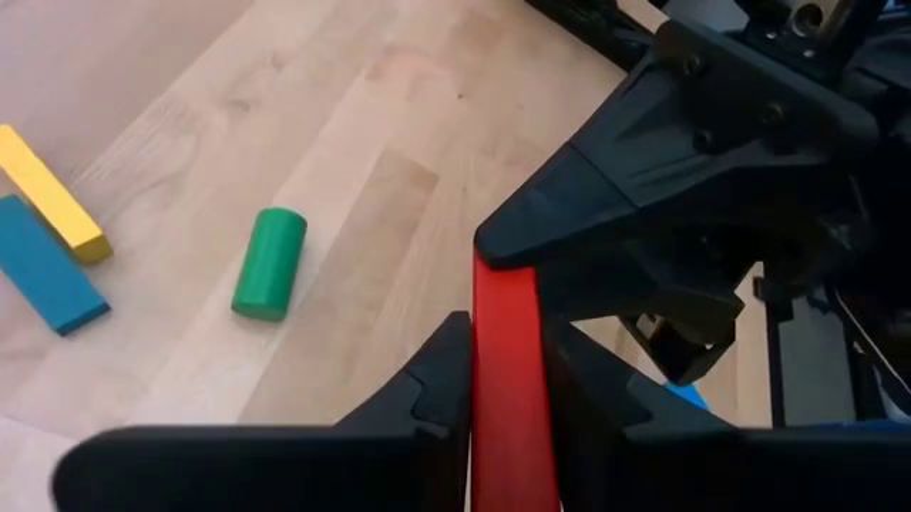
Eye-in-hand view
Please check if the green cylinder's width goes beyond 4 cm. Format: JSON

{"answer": false}

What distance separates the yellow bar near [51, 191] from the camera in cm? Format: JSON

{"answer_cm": 23.0}

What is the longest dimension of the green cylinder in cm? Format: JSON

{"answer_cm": 6.6}

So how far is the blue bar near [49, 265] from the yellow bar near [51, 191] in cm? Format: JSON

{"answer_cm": 3.8}

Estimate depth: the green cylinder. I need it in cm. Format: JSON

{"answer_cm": 26.0}

